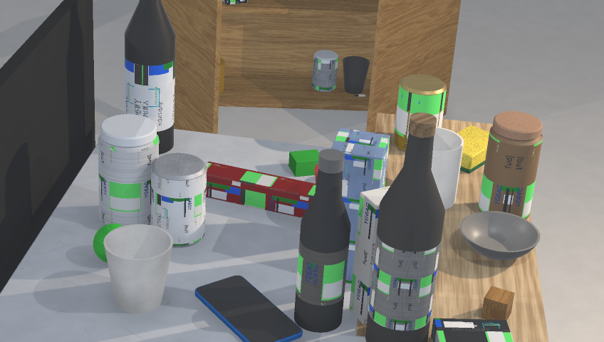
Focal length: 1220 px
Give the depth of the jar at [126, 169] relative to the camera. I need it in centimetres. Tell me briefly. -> Roughly 163 centimeters from the viewpoint.
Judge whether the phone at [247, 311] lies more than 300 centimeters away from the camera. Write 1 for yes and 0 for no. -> 0
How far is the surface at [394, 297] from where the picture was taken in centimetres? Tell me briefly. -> Depth: 143 centimeters.
